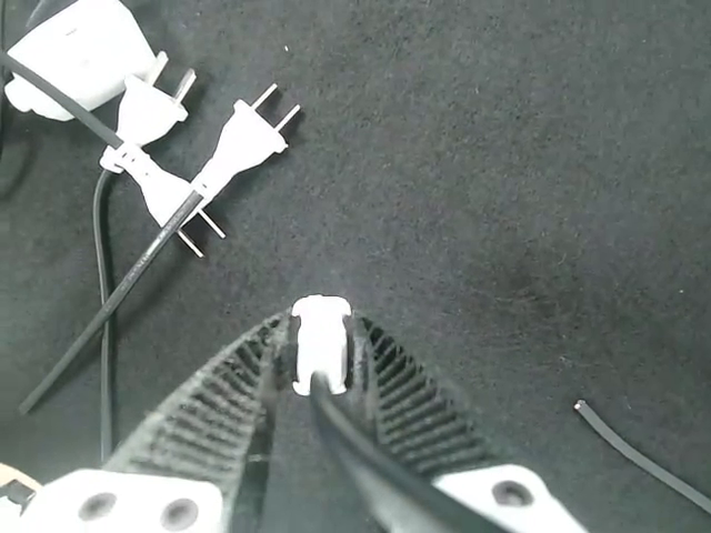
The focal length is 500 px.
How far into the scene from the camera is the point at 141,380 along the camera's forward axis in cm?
22.2

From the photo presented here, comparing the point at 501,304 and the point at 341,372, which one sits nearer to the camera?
the point at 341,372

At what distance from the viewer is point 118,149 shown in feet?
0.668

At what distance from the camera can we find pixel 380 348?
0.115 meters

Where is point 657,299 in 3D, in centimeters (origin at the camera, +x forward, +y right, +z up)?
(20.9, 12.7, -1.7)

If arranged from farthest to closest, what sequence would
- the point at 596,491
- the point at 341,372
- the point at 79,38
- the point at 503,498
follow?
the point at 596,491
the point at 79,38
the point at 341,372
the point at 503,498

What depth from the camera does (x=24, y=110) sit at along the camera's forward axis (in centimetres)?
20.2

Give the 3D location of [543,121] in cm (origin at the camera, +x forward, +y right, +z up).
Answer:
(20.5, 7.9, 5.6)

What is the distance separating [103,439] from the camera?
22.5 centimetres

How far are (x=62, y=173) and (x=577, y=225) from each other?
217 millimetres

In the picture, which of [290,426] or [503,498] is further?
[290,426]

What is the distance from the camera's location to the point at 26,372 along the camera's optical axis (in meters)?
0.225

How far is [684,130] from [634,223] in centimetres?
4.2

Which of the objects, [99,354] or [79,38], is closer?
[79,38]

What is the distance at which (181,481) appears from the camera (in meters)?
0.077

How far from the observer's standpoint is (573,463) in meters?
0.217

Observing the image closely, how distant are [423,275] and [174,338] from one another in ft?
0.364

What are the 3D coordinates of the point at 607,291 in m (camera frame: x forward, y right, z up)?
(0.210, 0.107, -0.014)

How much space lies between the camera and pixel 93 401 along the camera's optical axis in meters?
0.224

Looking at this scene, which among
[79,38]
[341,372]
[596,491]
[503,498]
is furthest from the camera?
[596,491]

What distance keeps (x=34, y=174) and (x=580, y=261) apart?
0.233m

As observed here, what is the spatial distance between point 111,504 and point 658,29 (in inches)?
9.37

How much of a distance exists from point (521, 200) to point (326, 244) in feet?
0.272
